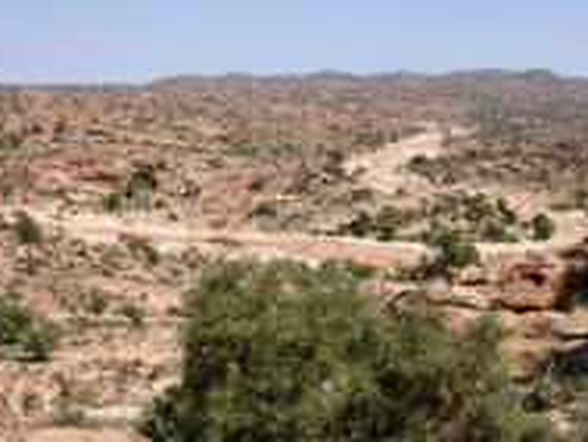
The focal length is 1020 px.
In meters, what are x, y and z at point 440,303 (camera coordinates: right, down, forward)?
(4.71, 2.86, 36.93)

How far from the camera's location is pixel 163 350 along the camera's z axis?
1494 inches

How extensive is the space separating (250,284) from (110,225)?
50.4m

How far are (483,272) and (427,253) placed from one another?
20099mm

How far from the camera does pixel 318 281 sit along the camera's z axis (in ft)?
66.9

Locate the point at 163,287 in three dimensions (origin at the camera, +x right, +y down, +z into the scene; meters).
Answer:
(-6.92, 3.41, 51.70)

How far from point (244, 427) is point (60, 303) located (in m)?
29.5

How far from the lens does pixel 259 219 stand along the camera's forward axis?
7399 cm

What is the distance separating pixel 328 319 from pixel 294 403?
1926 mm

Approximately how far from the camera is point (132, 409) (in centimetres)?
3003

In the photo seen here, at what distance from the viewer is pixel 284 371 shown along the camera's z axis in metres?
17.3

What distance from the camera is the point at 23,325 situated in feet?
124

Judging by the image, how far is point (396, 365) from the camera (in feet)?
52.2

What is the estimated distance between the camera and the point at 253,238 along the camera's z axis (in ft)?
221

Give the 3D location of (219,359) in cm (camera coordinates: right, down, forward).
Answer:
(-143, 244, 1807)

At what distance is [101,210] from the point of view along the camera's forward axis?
240 feet

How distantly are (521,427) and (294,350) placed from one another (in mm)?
3961
